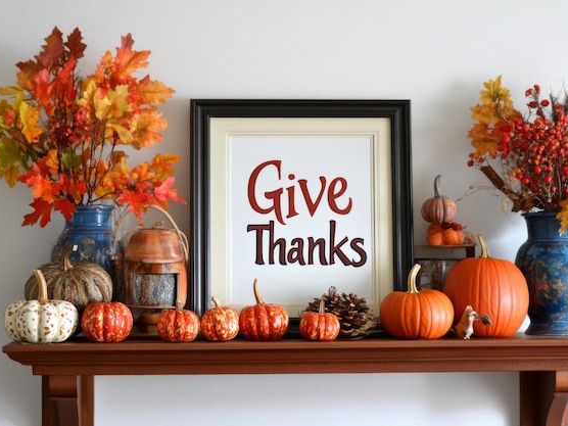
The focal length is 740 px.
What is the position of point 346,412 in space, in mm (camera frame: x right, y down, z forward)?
(156, 494, 1845)

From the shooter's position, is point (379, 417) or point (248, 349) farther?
point (379, 417)

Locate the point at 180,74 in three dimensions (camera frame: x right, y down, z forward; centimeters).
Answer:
(-26, -34, 185)

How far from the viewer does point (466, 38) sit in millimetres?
1885

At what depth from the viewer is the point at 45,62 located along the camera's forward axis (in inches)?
67.2

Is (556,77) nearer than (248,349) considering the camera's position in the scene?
No

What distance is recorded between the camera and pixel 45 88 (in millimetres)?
1664

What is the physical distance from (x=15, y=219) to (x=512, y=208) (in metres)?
1.21

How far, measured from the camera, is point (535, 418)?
1.81 m

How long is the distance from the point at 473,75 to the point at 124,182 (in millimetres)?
906

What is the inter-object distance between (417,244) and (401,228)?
8cm

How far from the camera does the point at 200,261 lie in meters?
1.75

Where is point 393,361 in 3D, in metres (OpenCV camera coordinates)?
(0.24, 0.32, 1.60)

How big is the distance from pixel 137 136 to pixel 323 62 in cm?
50

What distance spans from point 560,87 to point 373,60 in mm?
482

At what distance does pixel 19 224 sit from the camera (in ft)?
5.99

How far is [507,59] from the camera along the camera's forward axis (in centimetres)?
188

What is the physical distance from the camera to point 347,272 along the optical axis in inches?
70.5

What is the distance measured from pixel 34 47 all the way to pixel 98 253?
0.55 metres

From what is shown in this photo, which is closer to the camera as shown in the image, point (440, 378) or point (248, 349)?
point (248, 349)

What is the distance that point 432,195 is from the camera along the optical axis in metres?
1.86
